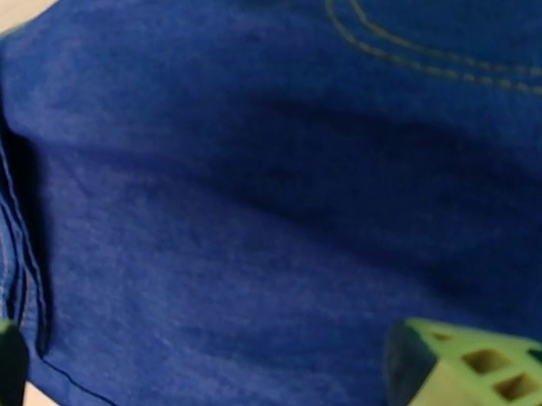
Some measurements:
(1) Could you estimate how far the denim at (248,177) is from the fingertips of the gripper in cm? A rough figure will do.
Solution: approx. 6 cm
